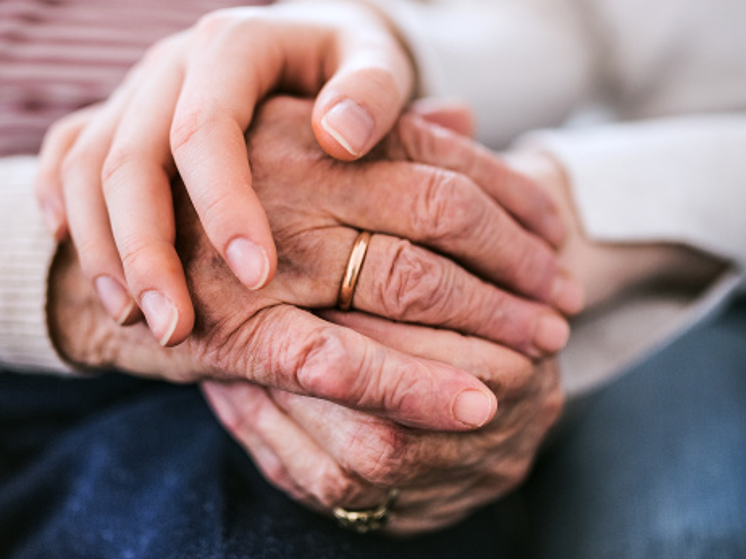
What size is the gold ring at (x=352, y=270) along its longest edge?
2.0 cm
Can you tell how far the gold ring at (x=352, y=270) is from the camera?
18.4 cm
